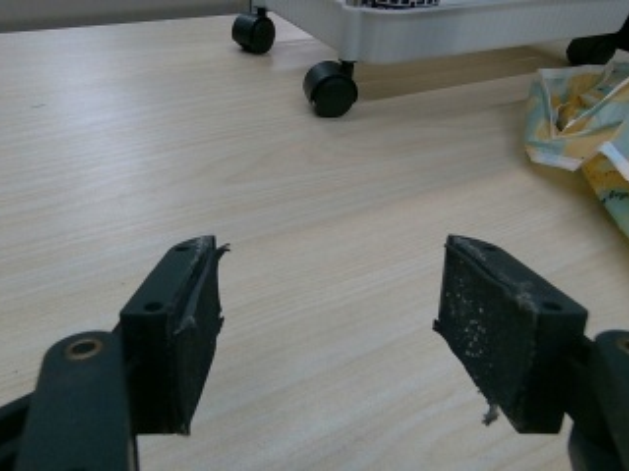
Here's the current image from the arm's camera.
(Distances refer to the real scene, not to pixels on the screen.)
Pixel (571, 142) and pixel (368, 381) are 20.7 centimeters apart.
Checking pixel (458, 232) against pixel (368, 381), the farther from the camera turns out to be pixel (458, 232).
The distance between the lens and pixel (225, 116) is 31.7 centimeters.
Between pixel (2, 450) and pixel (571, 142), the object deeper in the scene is pixel (571, 142).
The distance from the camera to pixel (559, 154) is 27.2 centimeters.
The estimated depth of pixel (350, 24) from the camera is 29.6 centimeters.
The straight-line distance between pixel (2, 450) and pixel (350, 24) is 30.4 centimeters.
